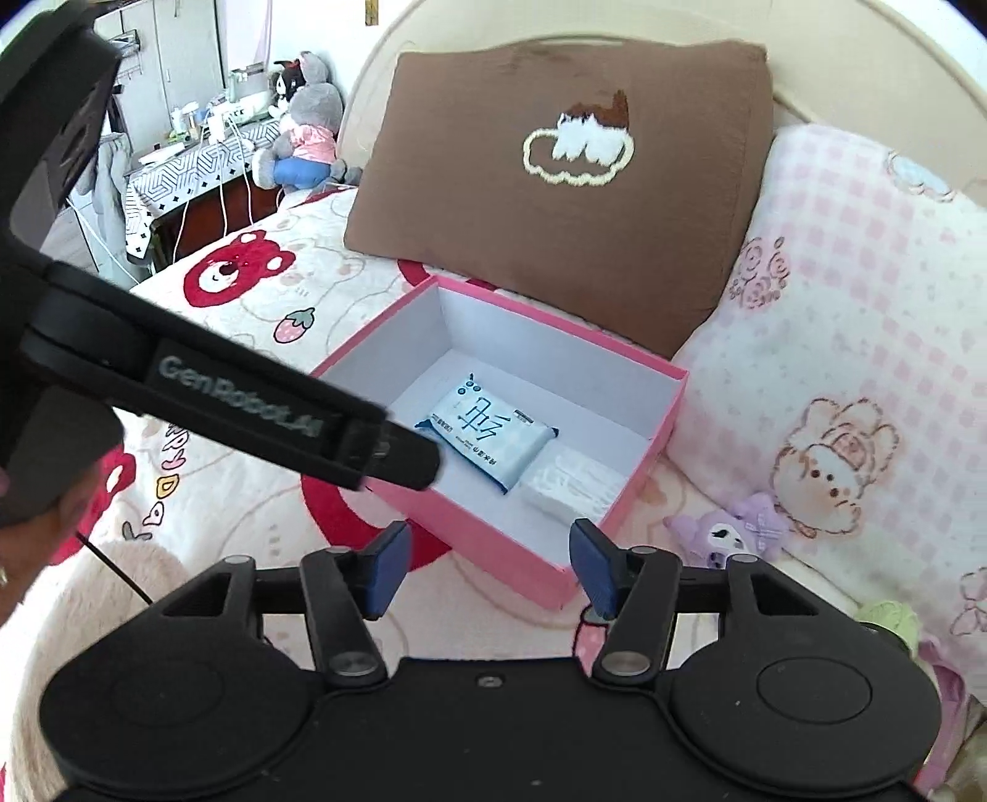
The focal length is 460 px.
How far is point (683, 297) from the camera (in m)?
0.403
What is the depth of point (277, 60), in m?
1.065
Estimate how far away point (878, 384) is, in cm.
26.2
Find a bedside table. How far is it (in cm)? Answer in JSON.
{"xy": [192, 167], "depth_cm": 92.1}
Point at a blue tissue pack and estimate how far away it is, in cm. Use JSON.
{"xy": [488, 435], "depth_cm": 41.9}
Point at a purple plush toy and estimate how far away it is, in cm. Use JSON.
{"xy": [728, 534], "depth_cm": 31.4}
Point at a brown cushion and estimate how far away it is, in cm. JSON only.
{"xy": [556, 198], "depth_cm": 43.8}
